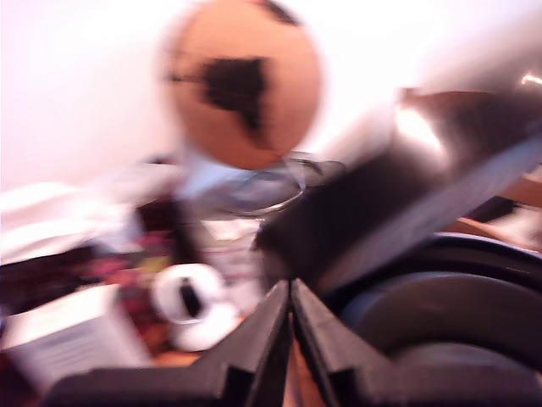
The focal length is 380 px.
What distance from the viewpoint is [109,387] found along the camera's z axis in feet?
0.183

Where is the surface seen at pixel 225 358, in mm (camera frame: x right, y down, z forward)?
(-10, 34, 83)

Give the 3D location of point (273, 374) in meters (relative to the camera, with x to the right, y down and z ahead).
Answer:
(0.000, 0.043, 0.095)

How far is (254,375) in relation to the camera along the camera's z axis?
7.6cm

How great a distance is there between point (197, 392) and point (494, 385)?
41 mm

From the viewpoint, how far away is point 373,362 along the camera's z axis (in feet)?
0.256

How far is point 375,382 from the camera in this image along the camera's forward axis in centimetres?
5.4

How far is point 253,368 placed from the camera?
0.078m

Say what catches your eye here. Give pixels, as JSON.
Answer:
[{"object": "orange patterned ball", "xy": [240, 85]}, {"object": "upright black lid", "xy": [399, 213]}]

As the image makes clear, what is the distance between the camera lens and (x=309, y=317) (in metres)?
0.102

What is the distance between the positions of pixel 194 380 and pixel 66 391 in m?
0.018

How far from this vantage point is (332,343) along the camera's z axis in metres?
0.088

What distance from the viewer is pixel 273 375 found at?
0.313 ft
